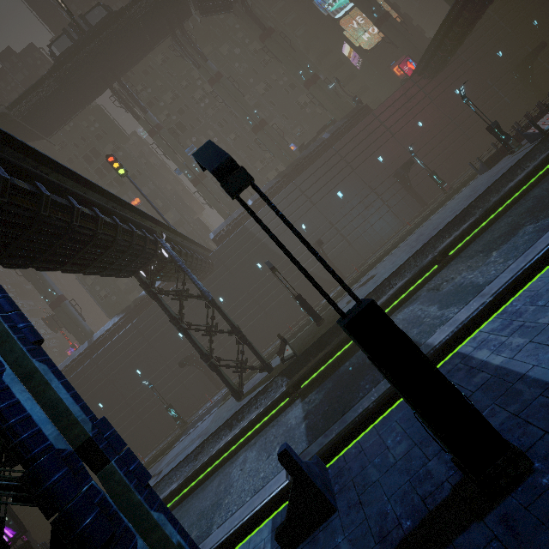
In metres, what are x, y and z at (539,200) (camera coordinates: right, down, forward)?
(11.48, -3.22, 11.91)

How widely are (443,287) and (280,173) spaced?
2488 centimetres

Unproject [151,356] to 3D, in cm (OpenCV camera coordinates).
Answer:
(-1373, 913, 3061)

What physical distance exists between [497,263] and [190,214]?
43138 millimetres

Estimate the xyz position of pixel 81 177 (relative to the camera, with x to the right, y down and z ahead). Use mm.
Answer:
(-7772, -3929, 11078)

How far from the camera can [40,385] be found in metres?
4.32

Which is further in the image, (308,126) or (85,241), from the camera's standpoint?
(308,126)

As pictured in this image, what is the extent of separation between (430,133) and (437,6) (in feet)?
166

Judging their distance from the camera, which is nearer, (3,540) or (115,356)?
(3,540)

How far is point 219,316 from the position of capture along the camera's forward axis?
101ft

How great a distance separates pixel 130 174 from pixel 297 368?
43.0 metres

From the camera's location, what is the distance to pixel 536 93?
30531 millimetres

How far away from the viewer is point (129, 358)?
30.5m

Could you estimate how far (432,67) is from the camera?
2959 cm

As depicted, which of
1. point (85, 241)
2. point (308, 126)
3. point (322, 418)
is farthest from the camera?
point (308, 126)

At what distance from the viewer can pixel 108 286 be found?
4112cm

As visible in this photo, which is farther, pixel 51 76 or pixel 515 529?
pixel 51 76

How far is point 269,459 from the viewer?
33.8 ft

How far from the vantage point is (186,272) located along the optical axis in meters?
17.5

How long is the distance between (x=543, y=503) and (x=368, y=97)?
54370 millimetres

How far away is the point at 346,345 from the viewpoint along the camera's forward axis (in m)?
13.8

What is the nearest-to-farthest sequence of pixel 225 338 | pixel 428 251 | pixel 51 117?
pixel 428 251
pixel 225 338
pixel 51 117

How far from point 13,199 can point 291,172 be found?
2738 cm
